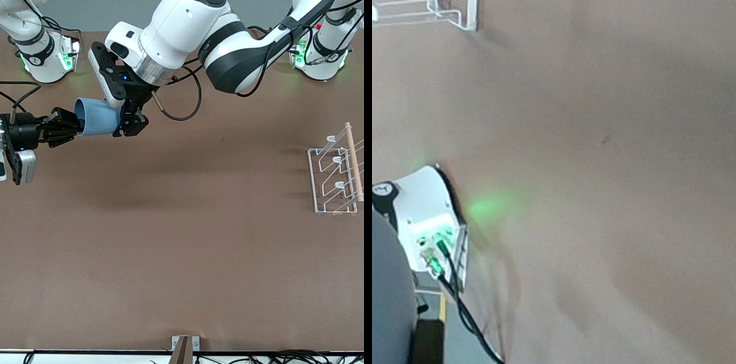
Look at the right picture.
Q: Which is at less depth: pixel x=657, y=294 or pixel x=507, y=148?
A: pixel x=657, y=294
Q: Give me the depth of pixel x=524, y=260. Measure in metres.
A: 0.927
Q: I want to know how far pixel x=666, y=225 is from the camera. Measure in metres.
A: 0.664
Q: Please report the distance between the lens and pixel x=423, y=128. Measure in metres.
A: 1.133
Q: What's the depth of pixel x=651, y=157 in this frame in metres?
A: 0.654
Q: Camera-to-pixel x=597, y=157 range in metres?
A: 0.727
